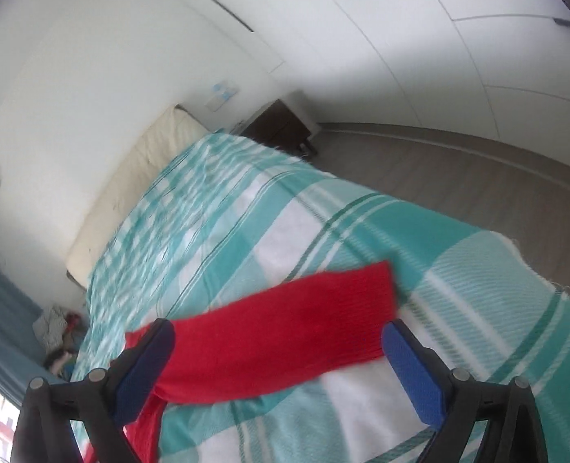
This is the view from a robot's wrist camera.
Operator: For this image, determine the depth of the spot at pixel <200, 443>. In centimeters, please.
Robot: The spot at pixel <200, 443> is at a depth of 17.6 centimeters.
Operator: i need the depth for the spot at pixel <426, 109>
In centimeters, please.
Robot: Relative to the camera, the spot at pixel <426, 109> sits at a depth of 80.1 centimeters.
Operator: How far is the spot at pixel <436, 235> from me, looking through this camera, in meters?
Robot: From the viewpoint of this photo, the spot at pixel <436, 235> is 0.155 meters away.
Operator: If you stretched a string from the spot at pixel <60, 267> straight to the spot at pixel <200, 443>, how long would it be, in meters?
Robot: The real-world distance between the spot at pixel <60, 267> and the spot at pixel <200, 443> is approximately 2.450 meters.
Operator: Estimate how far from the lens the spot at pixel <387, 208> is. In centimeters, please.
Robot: In camera coordinates, the spot at pixel <387, 208> has a depth of 19.9 centimeters.
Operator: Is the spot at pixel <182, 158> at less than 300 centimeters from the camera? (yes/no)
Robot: yes
